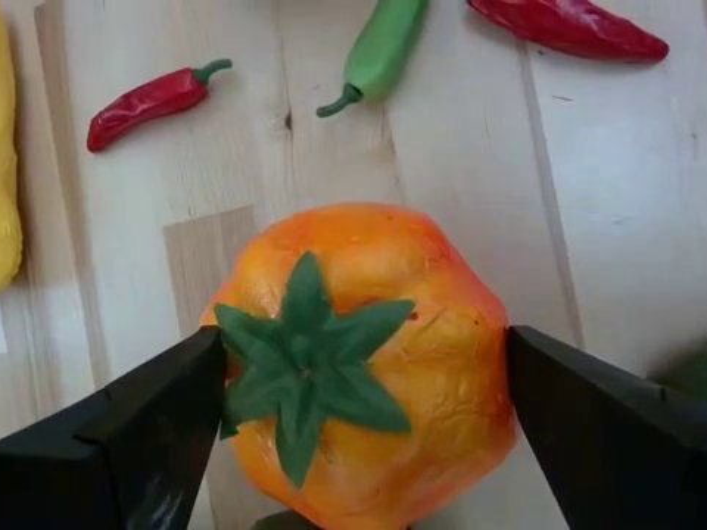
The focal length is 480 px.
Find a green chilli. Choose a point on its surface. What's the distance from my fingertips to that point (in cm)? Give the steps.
Where the fingertips would meet: at (369, 350), depth ≈ 10.9 cm
Green chilli: at (386, 41), depth ≈ 14.6 cm
Forward = object depth − fingertip depth = 14.6 − 10.9 = 3.7 cm
Right of the fingertips ≈ 0.9 cm
Down from the fingertips ≈ -8.7 cm
Distance = √(forward² + right² + down²) = √(3.7² + 0.9² + (-8.7)²) = 9.5 cm
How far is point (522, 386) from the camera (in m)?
0.099
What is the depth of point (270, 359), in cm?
9.7
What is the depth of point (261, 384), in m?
0.097
